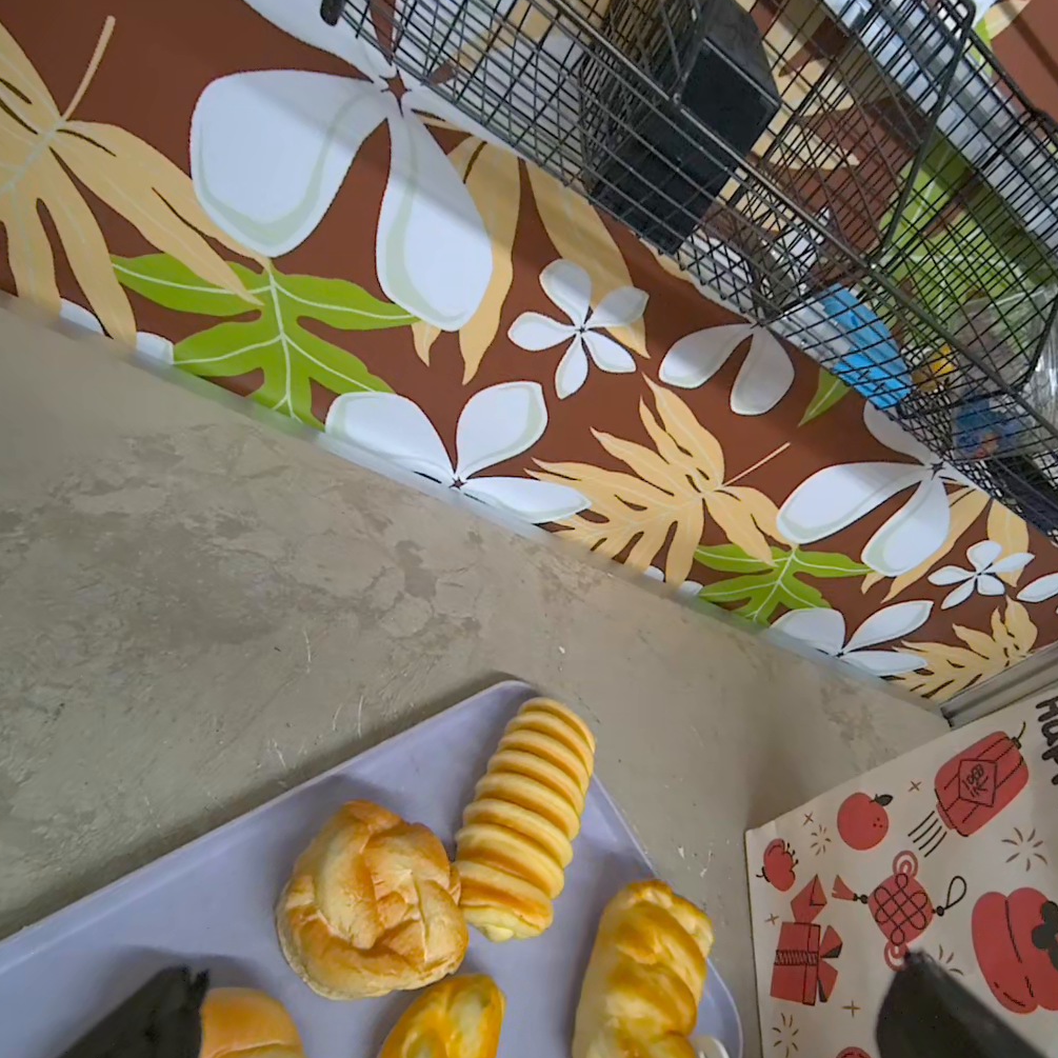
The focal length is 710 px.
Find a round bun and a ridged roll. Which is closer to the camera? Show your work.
Round bun: at (371, 926), depth ≈ 32.2 cm
Ridged roll: at (525, 809), depth ≈ 41.0 cm
Depths: 32.2 < 41.0
Answer: round bun
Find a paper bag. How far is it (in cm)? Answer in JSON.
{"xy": [981, 857], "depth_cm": 40.3}
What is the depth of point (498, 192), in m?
0.428
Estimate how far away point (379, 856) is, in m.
0.336
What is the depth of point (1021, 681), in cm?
87.5
